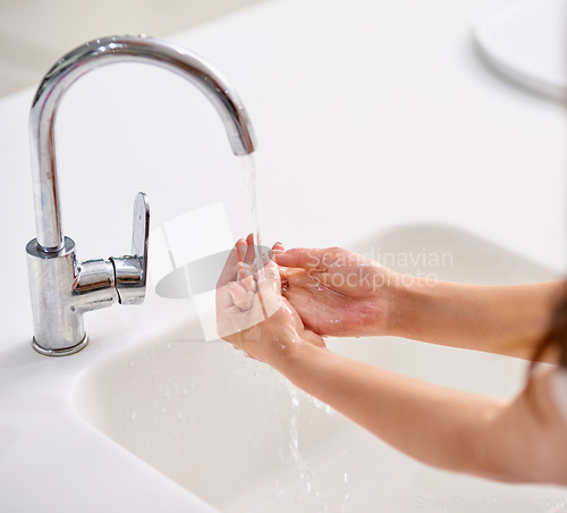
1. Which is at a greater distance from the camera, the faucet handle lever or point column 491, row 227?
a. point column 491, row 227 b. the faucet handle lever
a
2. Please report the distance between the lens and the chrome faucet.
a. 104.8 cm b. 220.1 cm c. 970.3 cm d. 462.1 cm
a
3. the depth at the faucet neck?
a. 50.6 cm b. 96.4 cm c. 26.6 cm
b
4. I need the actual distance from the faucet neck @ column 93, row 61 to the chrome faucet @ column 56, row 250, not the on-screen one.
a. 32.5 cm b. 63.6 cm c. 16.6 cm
c
